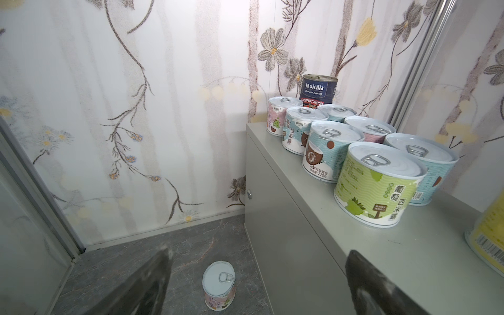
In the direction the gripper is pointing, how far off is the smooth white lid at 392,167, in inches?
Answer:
3.7 inches
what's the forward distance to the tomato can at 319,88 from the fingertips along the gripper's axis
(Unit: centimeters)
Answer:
31.8 centimeters
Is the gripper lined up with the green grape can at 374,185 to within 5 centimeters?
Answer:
nope
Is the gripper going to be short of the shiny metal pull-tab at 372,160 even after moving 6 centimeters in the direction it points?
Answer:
yep
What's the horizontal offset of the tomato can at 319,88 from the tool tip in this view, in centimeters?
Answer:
13.1 centimeters right
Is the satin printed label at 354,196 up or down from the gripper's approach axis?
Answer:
down
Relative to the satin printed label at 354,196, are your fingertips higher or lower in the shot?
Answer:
lower
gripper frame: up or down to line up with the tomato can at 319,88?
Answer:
up
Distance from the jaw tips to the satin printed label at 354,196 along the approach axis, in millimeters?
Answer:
92 millimeters
